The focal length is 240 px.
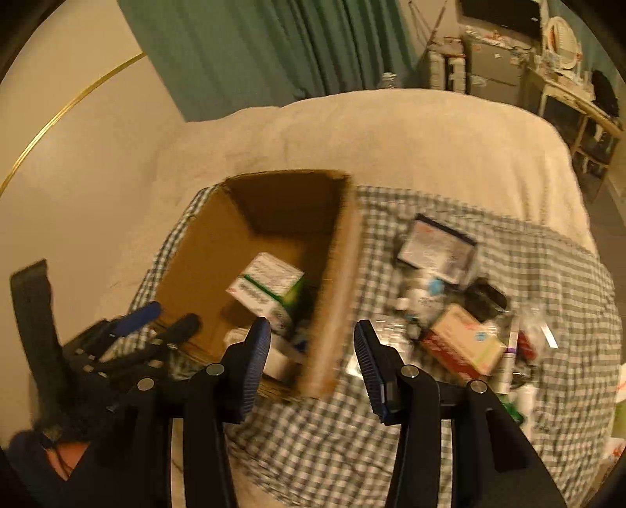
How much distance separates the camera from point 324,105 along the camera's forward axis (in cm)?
53.8

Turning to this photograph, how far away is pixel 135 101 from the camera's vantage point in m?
0.492

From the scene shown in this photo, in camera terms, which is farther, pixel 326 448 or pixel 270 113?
pixel 270 113

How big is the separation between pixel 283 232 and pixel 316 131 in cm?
27.9

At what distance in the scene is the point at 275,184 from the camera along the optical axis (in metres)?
0.327

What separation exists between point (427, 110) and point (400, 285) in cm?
39.3

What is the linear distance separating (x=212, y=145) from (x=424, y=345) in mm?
742

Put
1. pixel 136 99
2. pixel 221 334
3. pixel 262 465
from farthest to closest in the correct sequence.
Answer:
pixel 136 99
pixel 221 334
pixel 262 465

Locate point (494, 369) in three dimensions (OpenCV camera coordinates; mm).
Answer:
(230, 137, 213)

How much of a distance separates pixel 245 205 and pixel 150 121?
1.993ft

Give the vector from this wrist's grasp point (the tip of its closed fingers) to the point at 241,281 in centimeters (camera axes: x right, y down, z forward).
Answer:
(-8.8, -1.0, 16.9)

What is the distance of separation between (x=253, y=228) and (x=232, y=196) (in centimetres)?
7.1

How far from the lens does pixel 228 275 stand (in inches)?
14.94

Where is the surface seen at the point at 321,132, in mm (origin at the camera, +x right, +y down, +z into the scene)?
(26, -291, 496)

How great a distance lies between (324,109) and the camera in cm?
53.0

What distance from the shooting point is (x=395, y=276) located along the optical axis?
1.127ft

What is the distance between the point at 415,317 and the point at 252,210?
0.955 ft

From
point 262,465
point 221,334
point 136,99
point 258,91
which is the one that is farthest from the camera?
point 258,91

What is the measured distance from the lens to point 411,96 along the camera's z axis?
1.438ft

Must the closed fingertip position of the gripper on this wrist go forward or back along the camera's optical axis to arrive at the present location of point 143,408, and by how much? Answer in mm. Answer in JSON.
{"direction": "back", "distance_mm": 79}

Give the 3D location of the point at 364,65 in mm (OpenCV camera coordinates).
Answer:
(370, -1334, 1226)

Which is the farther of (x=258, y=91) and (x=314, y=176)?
(x=258, y=91)

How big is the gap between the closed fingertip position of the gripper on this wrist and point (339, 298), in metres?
0.119

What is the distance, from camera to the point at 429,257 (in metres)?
0.313

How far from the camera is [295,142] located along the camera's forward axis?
0.519 m

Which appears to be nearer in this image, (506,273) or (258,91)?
(506,273)

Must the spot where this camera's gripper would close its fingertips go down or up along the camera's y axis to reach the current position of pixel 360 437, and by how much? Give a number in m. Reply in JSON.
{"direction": "down", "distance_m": 0.190}
